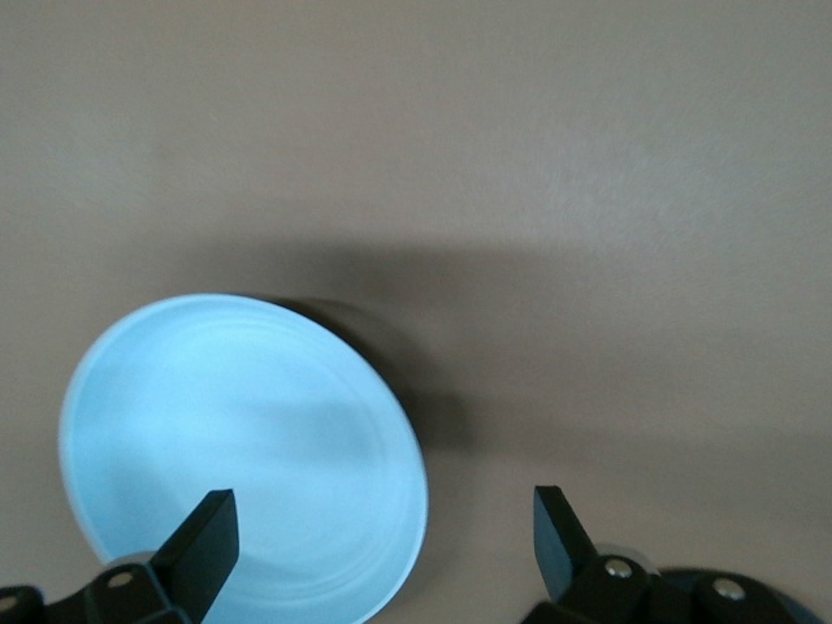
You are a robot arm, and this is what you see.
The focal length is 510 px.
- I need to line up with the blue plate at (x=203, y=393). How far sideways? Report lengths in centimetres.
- Left: 10.7 centimetres.
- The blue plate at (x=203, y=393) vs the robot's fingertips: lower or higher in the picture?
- Higher.
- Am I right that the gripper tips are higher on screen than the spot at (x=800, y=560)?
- Yes.
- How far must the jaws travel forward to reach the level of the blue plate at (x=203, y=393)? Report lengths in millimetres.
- 115 millimetres.
